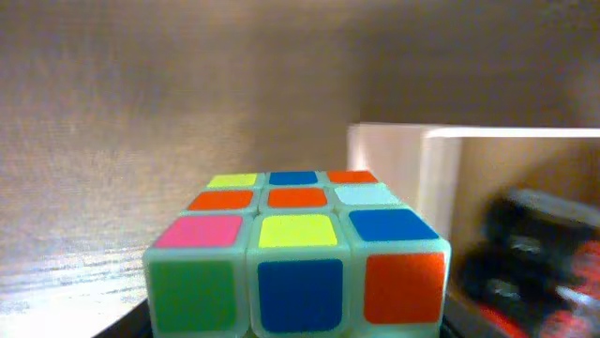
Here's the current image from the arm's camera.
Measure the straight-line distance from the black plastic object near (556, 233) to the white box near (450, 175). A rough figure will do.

About 0.07m.

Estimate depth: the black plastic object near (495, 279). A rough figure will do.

About 0.20m.

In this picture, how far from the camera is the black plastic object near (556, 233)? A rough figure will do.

0.18m or so.

